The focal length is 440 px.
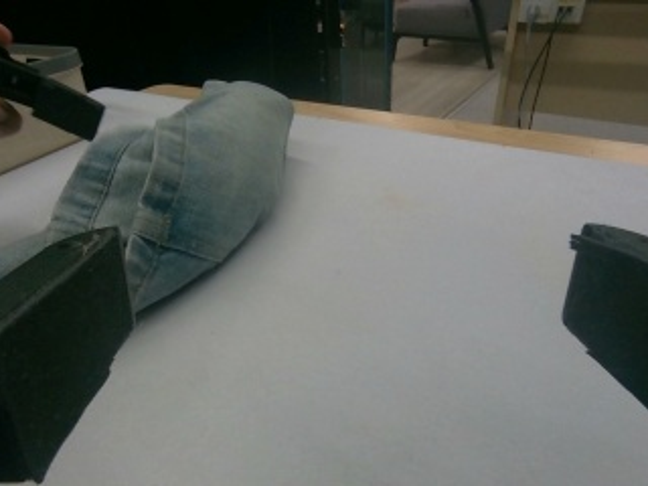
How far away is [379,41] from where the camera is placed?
192.8cm

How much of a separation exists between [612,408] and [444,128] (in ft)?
1.23

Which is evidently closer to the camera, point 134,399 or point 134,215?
point 134,399

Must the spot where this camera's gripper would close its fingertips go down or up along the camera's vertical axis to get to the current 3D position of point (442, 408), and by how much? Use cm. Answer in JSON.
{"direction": "down", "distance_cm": 6.2}

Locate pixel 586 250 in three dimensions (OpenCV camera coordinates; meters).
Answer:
(0.048, 0.001, 0.082)

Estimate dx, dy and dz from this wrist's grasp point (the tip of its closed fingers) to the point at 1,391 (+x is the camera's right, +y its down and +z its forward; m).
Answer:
(-0.047, 0.010, -0.059)

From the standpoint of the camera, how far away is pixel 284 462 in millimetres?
172

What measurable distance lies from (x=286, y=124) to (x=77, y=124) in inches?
6.14

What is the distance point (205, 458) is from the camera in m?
0.18

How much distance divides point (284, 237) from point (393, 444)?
16.5cm

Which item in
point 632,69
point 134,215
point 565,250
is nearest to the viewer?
point 134,215

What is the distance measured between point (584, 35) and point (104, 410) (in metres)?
1.55

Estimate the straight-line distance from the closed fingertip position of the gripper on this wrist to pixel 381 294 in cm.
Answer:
14.2

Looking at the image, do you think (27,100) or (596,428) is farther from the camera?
(27,100)

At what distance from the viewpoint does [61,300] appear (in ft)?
0.21

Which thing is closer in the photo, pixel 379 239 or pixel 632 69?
pixel 379 239

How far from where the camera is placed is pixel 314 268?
27.5cm

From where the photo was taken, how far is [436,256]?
0.908 feet

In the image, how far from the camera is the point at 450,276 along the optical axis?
260 millimetres

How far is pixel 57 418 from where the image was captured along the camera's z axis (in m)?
0.06

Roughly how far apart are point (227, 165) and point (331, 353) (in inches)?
5.27

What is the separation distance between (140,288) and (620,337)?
213 millimetres

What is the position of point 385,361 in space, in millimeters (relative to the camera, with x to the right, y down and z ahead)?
(29, 57, 211)

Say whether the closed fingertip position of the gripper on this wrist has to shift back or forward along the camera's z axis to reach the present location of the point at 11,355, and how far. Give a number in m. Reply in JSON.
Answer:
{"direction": "back", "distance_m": 0.057}

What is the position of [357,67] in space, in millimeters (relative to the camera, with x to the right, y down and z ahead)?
(137, -722, 1812)

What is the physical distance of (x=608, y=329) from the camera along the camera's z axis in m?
0.08

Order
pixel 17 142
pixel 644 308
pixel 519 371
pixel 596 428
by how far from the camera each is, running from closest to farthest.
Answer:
pixel 644 308
pixel 596 428
pixel 519 371
pixel 17 142
